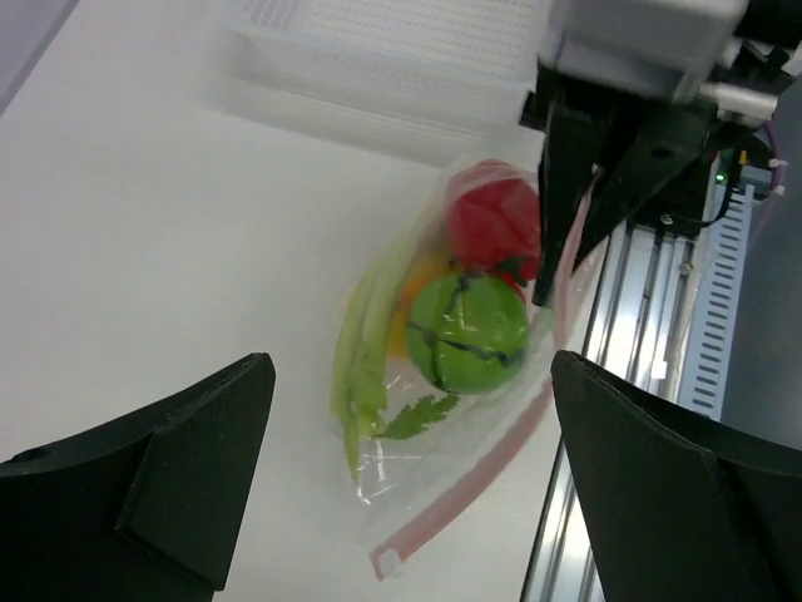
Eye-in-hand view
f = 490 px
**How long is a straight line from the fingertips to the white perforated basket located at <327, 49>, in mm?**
Distance is 403 millimeters.

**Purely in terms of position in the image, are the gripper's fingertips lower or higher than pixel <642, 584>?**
The gripper's fingertips are higher in the image.

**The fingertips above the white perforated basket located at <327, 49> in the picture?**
No.

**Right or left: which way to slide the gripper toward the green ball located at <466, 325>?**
Right for the green ball located at <466, 325>.

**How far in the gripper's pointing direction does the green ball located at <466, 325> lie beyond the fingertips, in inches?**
4.3 inches forward.

